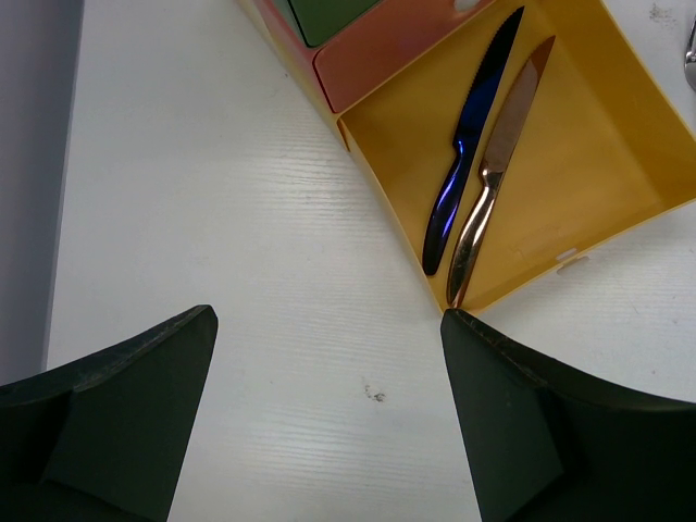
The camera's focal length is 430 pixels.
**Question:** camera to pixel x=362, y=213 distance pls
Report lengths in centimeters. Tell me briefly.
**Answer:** Its depth is about 33.6 cm.

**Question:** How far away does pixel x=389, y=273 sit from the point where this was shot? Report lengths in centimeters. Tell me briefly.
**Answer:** Depth: 32.9 cm.

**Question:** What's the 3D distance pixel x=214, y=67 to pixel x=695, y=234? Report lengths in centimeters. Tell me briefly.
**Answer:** Somewhere around 39.8 cm.

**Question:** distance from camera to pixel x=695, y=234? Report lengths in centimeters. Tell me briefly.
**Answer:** Roughly 30.1 cm.

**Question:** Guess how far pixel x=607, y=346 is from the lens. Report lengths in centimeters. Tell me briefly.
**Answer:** The depth is 30.3 cm.

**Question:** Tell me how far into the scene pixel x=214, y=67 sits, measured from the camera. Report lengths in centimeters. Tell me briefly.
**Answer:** About 36.4 cm.

